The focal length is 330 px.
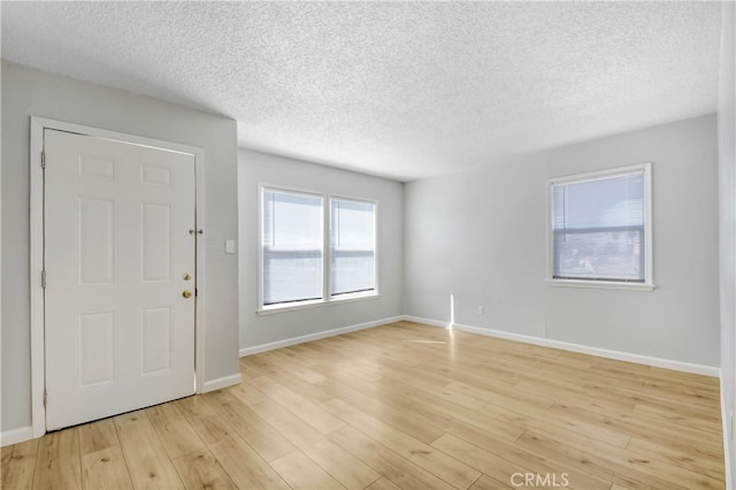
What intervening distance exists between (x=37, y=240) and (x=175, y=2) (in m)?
1.90

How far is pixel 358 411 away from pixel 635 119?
3911 millimetres

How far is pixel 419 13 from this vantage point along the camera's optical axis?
1838 millimetres

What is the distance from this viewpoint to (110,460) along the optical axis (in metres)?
2.06

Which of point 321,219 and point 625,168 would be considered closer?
point 625,168

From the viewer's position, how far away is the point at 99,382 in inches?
101

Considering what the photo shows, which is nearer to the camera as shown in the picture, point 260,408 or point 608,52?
point 608,52

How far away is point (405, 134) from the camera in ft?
12.3

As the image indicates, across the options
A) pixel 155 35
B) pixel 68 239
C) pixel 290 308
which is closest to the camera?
pixel 155 35

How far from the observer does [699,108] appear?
10.4ft

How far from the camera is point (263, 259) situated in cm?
441

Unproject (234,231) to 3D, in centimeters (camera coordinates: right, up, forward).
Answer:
(-133, 13, 330)

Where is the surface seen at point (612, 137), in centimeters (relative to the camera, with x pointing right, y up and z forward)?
(286, 126, 389)

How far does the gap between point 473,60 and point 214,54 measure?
1.76 m

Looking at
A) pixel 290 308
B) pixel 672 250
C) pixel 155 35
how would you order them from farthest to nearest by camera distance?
pixel 290 308
pixel 672 250
pixel 155 35

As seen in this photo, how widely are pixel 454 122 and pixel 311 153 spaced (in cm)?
195

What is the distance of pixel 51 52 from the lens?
2.18 m

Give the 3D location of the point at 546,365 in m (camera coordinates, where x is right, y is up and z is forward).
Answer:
(2.00, -1.34, 3.70)

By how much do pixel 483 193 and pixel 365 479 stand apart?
4260 millimetres

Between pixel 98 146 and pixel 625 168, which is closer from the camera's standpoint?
pixel 98 146

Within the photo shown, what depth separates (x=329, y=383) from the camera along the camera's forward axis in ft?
10.7

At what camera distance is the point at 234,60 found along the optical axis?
230cm

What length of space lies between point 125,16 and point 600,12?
2653 millimetres
